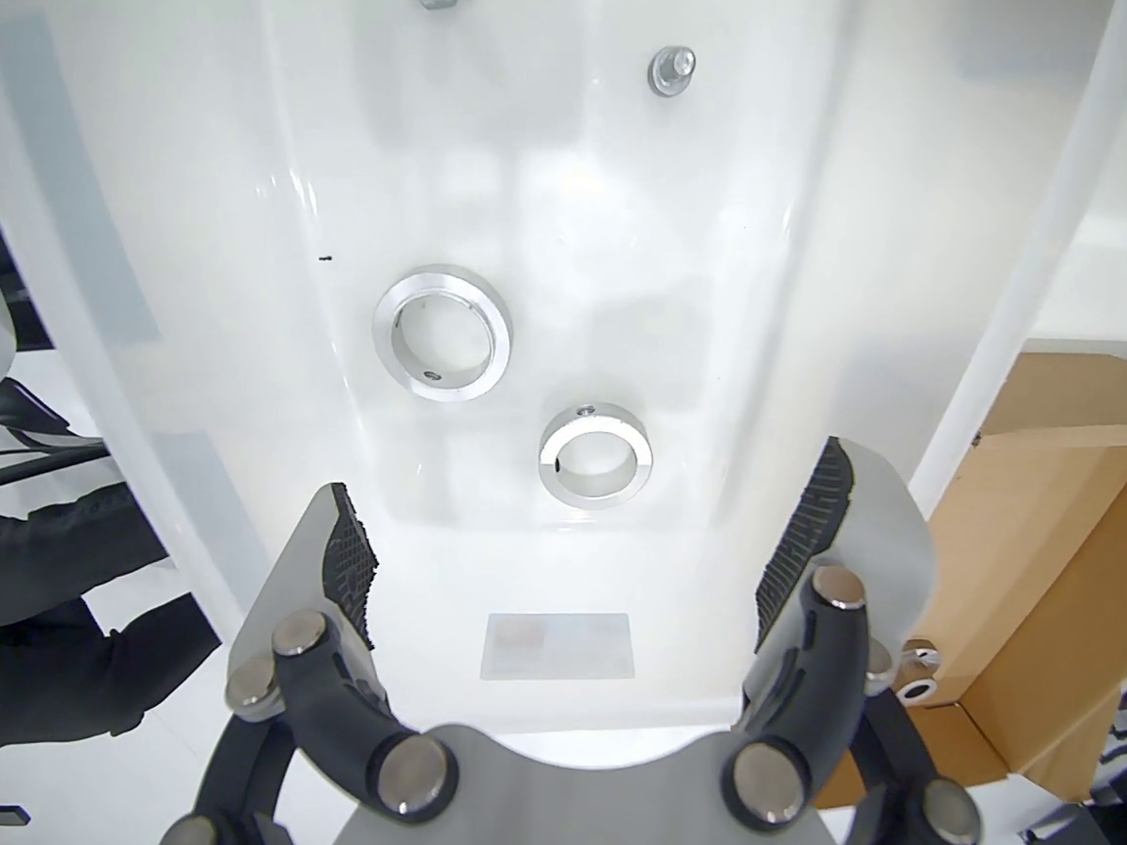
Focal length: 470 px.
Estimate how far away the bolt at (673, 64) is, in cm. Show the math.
Physical size ≈ 1.5 cm
Endpoints: (661, 95), (681, 45)
Apparent size = sqrt((681 - 661)^2 + (95 - 45)^2) = 54 px
Distance from the camera = focal length * physical size / apparent size = 470 * 1.5 / 54 = 13.1 cm
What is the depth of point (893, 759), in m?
0.072
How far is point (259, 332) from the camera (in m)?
0.178
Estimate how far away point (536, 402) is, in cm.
20.4
